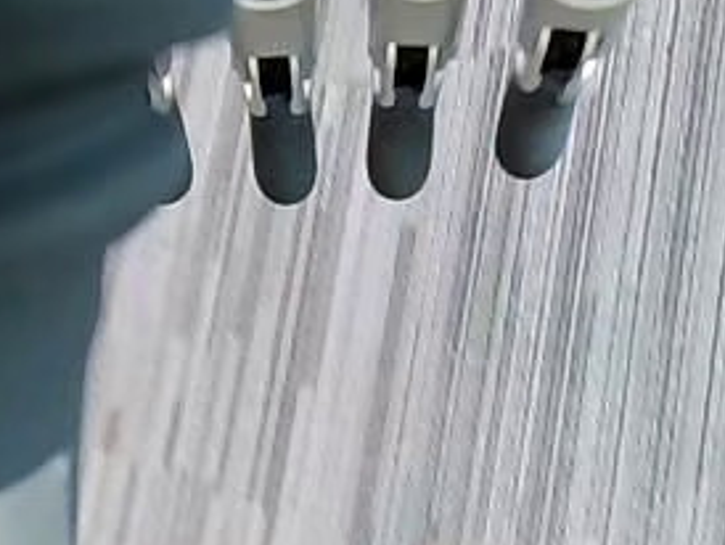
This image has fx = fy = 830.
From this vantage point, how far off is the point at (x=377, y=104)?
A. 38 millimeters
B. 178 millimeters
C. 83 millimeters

B.

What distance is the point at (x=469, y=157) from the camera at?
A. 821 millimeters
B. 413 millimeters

A.

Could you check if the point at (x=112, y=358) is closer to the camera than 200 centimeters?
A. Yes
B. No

A.

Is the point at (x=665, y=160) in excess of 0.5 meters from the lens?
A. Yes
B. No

A.

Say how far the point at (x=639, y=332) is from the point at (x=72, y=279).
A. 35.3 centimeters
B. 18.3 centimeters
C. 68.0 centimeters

C.

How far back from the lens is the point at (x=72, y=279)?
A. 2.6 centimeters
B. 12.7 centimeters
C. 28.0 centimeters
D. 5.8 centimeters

D.

